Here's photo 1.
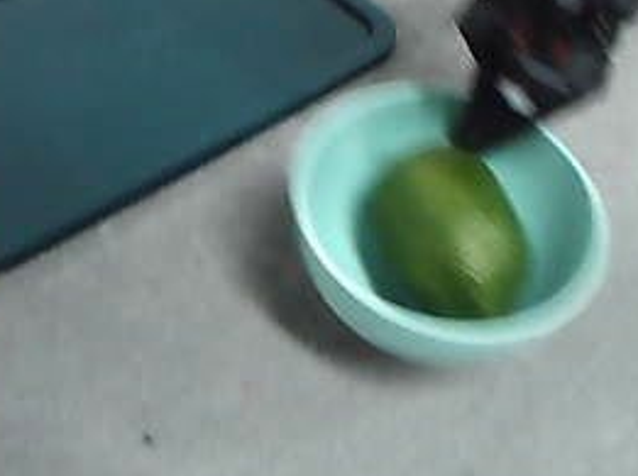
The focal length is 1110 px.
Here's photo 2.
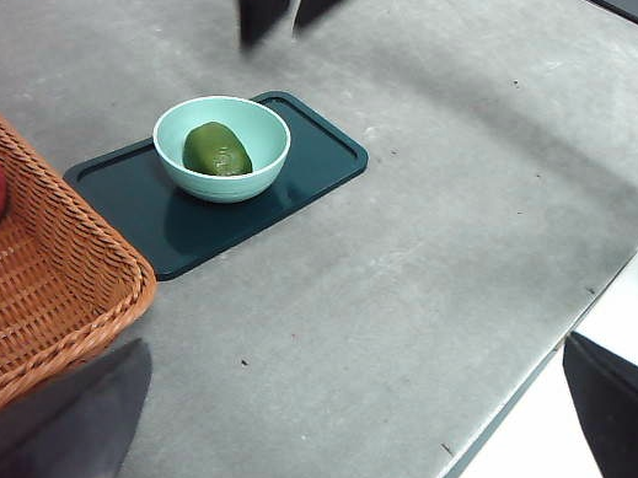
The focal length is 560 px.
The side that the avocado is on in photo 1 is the right.
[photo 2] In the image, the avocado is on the left.
